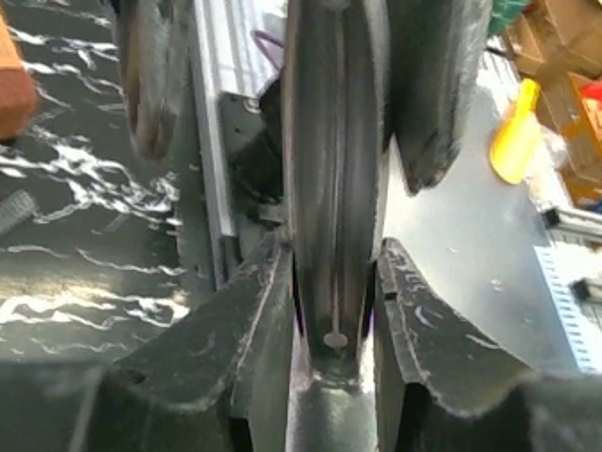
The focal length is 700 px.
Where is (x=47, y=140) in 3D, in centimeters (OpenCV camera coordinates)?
(-21.4, -7.4, 59.7)

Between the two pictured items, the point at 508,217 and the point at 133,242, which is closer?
the point at 133,242

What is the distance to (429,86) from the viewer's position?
11.4cm

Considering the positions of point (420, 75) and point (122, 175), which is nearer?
point (420, 75)

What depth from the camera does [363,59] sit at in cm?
10.9

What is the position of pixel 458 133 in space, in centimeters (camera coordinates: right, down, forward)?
(2.6, -1.5, 11.2)

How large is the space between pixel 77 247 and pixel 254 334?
50.4cm

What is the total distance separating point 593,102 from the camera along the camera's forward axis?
2452mm

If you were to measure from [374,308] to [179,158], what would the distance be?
0.559 m

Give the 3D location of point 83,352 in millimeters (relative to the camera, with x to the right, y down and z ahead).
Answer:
(-159, 92, 530)

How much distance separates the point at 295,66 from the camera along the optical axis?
112mm

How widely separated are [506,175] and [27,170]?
0.634 m

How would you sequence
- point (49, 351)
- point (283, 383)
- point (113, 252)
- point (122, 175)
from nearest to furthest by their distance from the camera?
point (283, 383)
point (49, 351)
point (113, 252)
point (122, 175)

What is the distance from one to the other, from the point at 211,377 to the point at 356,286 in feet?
0.202

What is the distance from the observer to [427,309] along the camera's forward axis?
0.100 meters

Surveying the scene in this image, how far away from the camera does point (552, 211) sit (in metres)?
0.953

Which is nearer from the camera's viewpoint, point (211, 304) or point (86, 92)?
point (211, 304)

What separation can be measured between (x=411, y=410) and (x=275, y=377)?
0.036 metres

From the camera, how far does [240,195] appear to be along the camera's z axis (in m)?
0.672

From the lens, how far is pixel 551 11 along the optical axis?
274.9 cm

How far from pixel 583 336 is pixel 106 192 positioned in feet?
1.995

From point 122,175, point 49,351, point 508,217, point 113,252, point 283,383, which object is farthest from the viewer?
point 508,217

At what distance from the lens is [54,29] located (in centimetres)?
65.8
